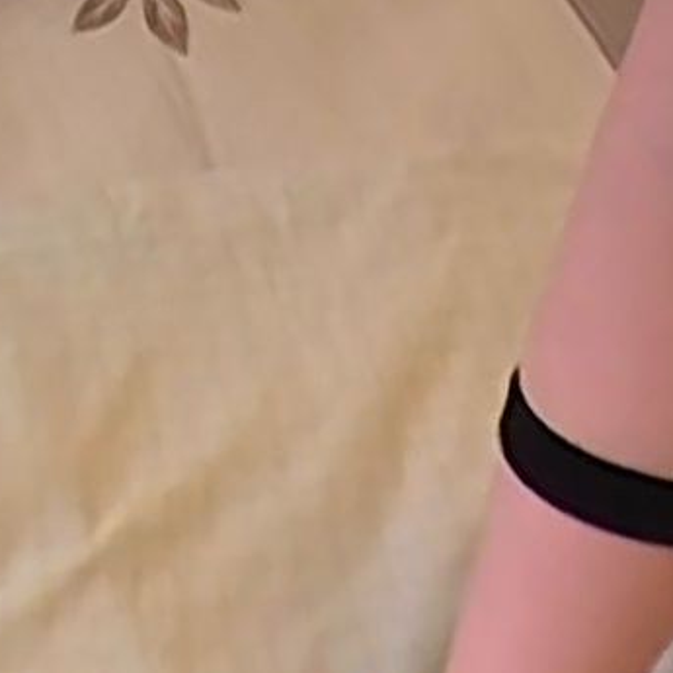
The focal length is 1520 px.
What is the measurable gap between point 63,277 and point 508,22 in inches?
14.75

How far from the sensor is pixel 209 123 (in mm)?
872

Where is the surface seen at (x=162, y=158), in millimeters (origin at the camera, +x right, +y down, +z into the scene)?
(-97, -99, 842)

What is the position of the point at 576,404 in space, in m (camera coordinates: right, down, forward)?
(0.063, 0.018, 0.414)

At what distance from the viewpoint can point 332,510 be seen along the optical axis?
0.711m

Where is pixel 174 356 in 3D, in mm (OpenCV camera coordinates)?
(-80, 10, 752)

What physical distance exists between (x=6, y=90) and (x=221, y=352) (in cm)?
22.7

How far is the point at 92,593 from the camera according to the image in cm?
65.2

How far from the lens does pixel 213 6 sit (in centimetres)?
96.2

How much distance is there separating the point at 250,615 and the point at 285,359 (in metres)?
0.142

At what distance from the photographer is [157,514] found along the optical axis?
2.247 feet

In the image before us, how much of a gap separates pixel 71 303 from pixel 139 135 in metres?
0.140

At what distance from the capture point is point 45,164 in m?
0.831

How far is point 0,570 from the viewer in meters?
0.650

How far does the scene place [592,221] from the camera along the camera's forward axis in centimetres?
40.0

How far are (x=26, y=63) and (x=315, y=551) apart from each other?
36.4cm

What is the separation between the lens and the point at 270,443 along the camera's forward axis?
72.7 cm
